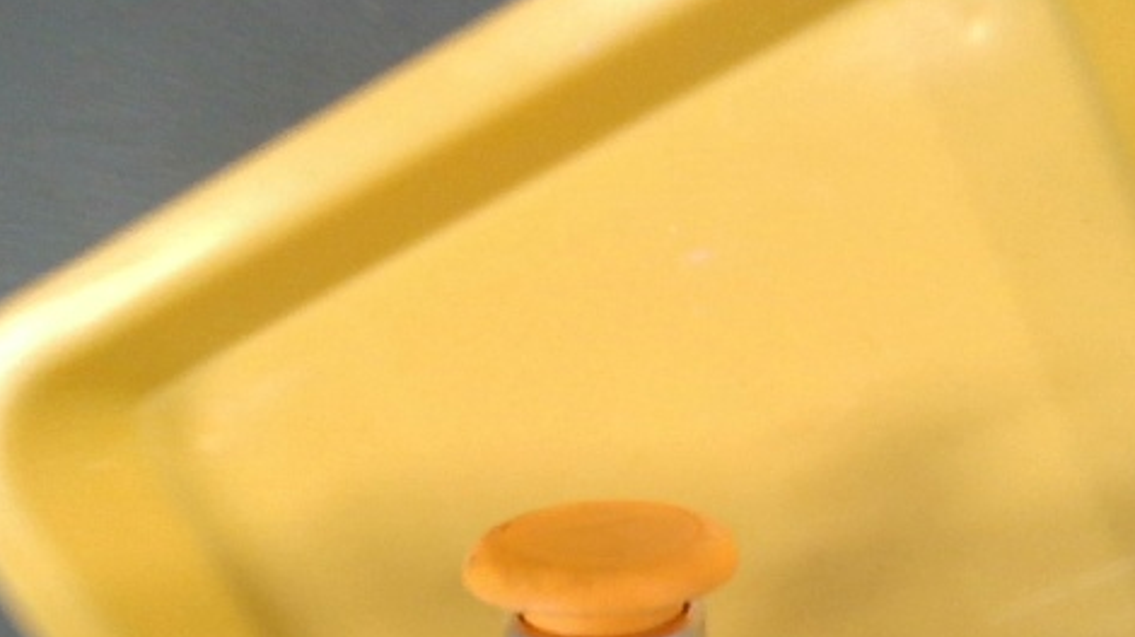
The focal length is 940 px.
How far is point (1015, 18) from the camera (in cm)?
18.5
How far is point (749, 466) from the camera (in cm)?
20.9
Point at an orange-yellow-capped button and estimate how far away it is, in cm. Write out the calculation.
Pixel: (602, 570)
Endpoints: (464, 574), (732, 574)
Size in the image = 732 - 464 = 268 px
Actual size ~ 3.8 cm
Depth = focal length * actual size / size in the image = 940 * 3.8 / 268 = 13.3 cm
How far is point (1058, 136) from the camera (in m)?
0.19
